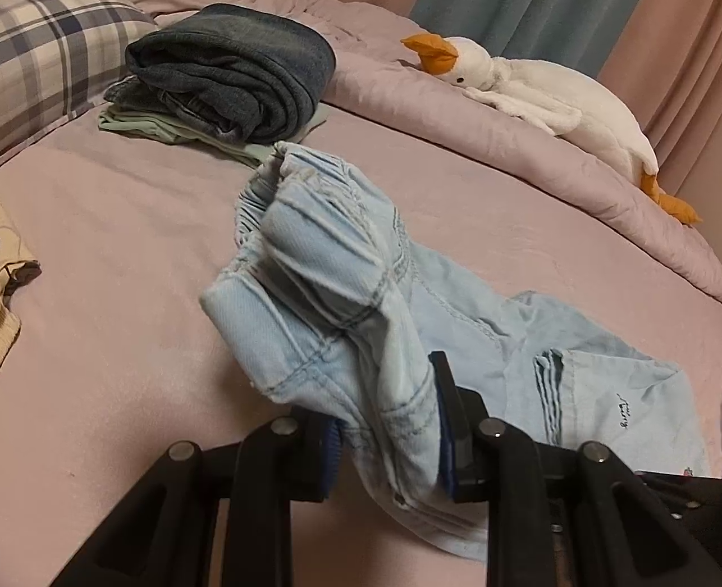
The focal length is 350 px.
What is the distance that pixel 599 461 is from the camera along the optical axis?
0.181 ft

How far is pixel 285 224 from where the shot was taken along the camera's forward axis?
72 millimetres

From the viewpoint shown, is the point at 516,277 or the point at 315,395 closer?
the point at 315,395

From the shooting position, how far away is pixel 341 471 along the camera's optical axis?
0.157 m

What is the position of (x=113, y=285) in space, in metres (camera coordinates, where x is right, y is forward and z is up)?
(-0.161, 0.181, 0.003)

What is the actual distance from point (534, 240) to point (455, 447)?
378 millimetres

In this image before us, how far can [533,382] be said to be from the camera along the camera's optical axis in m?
0.224

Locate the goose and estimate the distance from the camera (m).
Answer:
[533,87], 0.597 m

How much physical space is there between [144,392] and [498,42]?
136.6 cm

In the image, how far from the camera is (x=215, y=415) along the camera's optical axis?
0.157 metres

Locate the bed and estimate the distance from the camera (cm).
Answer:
[112,222], 20.9 cm

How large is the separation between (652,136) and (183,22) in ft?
5.502

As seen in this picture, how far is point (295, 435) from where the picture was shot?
0.073 metres

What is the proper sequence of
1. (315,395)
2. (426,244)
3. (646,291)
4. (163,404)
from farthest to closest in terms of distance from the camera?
(646,291), (426,244), (163,404), (315,395)

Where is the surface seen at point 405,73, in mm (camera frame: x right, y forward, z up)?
(64, 466, 351)

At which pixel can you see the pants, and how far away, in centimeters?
[336,290], 7.3 centimeters

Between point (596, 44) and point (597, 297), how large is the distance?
124.7 cm

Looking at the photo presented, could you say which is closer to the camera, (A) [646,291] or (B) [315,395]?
(B) [315,395]

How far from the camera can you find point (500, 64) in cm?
65.6

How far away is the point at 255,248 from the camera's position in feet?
0.260
